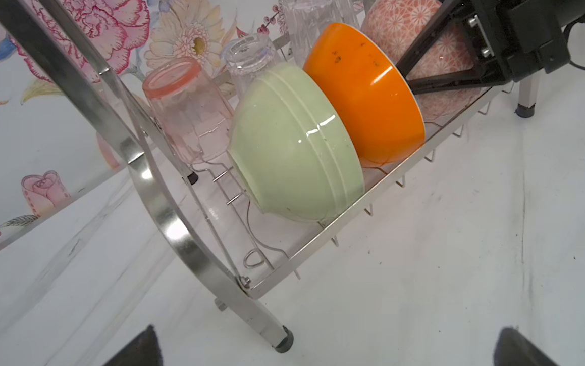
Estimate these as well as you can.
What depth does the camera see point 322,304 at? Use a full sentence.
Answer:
The camera depth at point 322,304 is 28.2 centimeters.
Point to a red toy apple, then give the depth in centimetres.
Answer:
This image doesn't seem to have a red toy apple in it.
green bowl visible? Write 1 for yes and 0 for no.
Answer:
1
